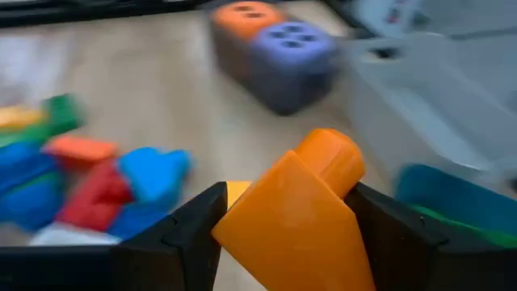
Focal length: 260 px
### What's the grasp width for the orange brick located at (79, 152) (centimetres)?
3.2 centimetres

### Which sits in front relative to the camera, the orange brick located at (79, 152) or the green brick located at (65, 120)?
the orange brick

